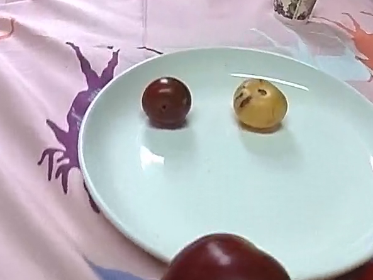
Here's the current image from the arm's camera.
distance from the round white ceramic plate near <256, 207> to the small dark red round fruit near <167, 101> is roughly 109 millimeters
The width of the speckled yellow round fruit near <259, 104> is 46 millimeters.
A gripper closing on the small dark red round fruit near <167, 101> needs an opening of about 40 millimeters.
